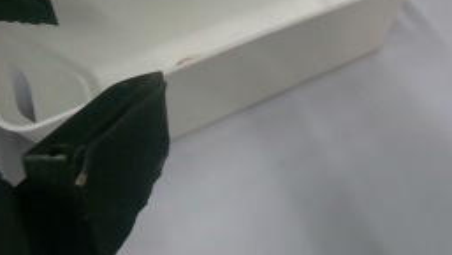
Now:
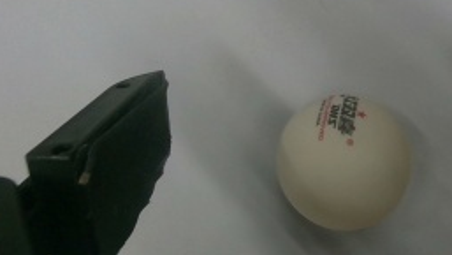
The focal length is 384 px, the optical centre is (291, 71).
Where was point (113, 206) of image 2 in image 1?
on the gripper
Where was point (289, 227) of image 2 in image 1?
out of view
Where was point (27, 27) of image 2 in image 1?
out of view
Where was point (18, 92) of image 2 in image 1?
out of view
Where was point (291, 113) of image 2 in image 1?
out of view
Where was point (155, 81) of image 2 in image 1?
on the gripper
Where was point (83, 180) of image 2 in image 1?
on the gripper
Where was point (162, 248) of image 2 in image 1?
out of view
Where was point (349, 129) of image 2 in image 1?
out of view
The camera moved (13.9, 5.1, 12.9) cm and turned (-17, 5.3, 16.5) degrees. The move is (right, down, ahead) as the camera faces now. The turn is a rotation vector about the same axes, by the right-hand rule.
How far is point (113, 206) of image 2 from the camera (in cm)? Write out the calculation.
Same point in image 1: it moves with the camera, so can't triangulate
Depth ≈ 6.3 cm
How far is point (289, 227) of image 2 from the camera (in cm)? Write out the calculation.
Same point in image 1: out of view, so can't triangulate
Depth ≈ 13.4 cm
